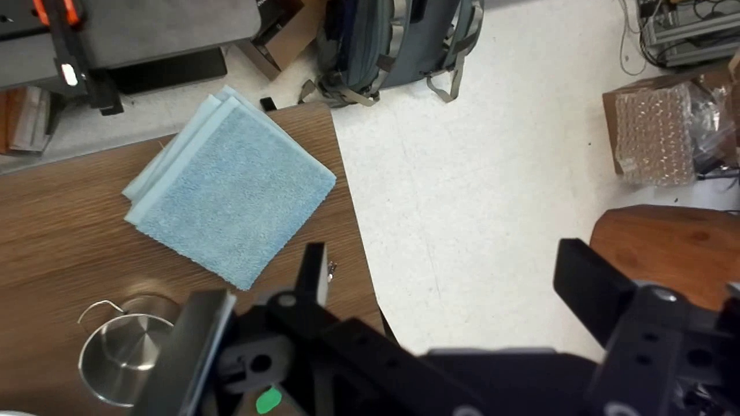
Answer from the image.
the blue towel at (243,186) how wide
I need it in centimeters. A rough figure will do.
~15 centimeters.
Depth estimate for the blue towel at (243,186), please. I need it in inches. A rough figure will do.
~19 inches.
